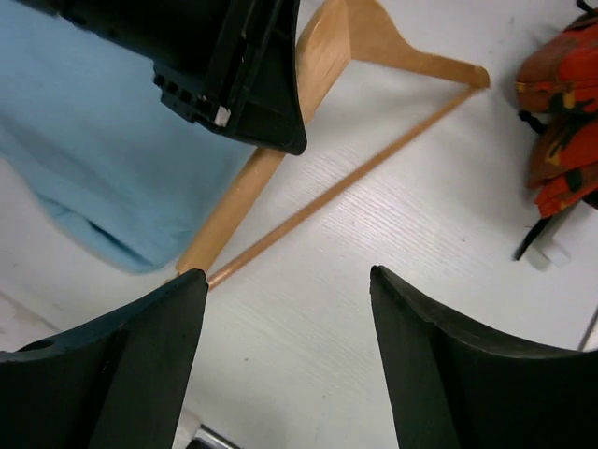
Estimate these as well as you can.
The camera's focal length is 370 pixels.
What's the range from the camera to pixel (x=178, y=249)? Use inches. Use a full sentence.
Pixel (x=178, y=249) sits 14.0 inches from the camera.
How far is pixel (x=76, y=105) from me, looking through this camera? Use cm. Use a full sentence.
The estimated depth of pixel (x=76, y=105) from the camera is 36.3 centimetres.
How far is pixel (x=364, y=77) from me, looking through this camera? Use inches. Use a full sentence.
The estimated depth of pixel (x=364, y=77) from the camera is 16.6 inches.
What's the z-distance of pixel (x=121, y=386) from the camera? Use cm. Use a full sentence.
Relative to the camera, pixel (x=121, y=386) sits at a depth of 7.9 centimetres.
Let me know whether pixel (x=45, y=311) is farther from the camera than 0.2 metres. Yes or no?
yes
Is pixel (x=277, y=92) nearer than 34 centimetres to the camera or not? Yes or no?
yes
